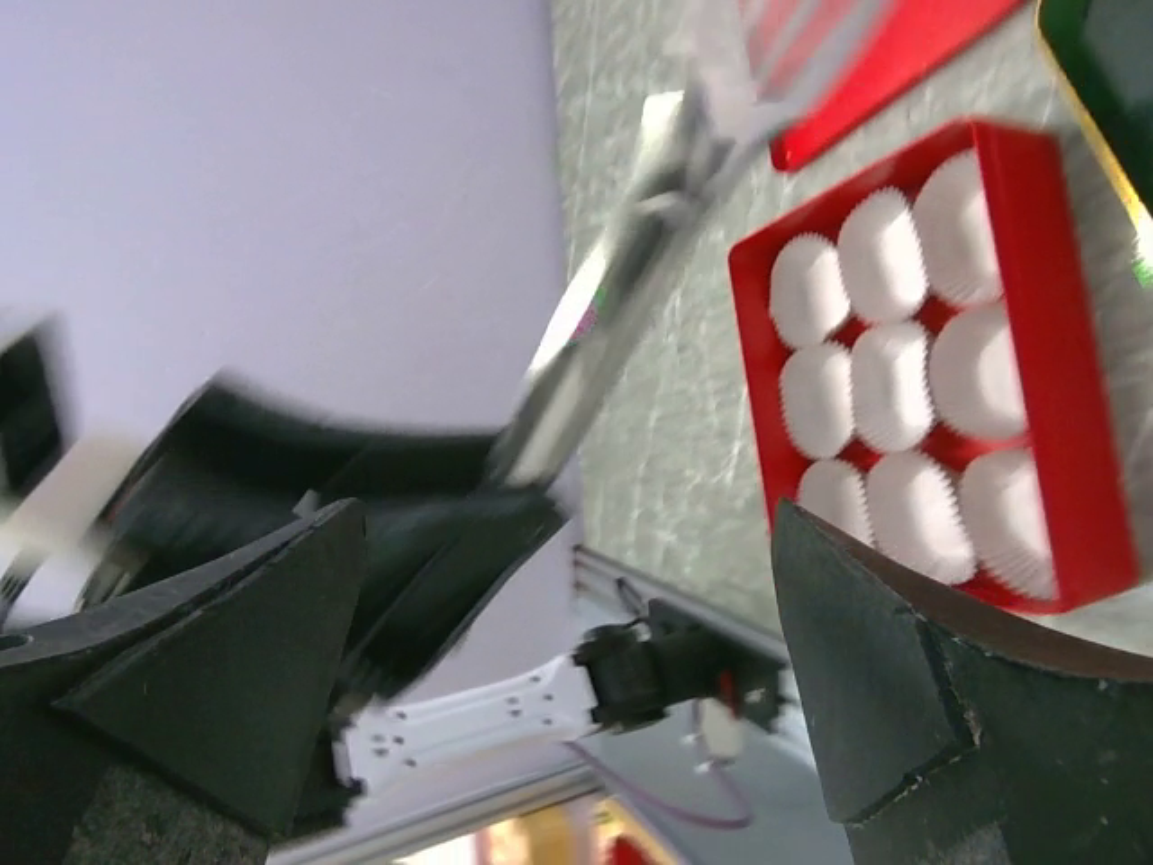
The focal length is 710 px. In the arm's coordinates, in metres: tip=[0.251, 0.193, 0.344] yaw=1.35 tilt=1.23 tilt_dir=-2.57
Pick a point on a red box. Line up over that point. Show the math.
Red box: pixel (1047, 301)
Going straight down, the gripper lands: right of the image
Error right in the image ≈ -0.084 m
Error up in the image ≈ 0.050 m
Image right, in the arm's axes = (cos(yaw), sin(yaw)) = (cos(1.35), sin(1.35)) = (0.219, 0.976)
Image up, in the arm's axes = (-sin(yaw), cos(yaw)) = (-0.976, 0.219)
Move = error right · image right + error up · image up = -0.084 · (0.219, 0.976) + 0.050 · (-0.976, 0.219) = (-0.067, -0.071) m
Goal = tip + move = (0.251, 0.193) + (-0.067, -0.071) = (0.184, 0.122) m
Distance to move = √((-0.067)² + (-0.071)²) = 0.098 m
Lined up before the move (within 0.02 m)? 0.098 ≥ 0.02, so no
